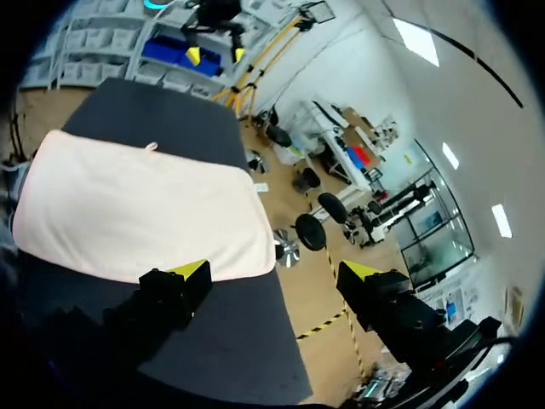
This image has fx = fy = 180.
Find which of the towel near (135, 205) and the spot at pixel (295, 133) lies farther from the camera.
spot at pixel (295, 133)

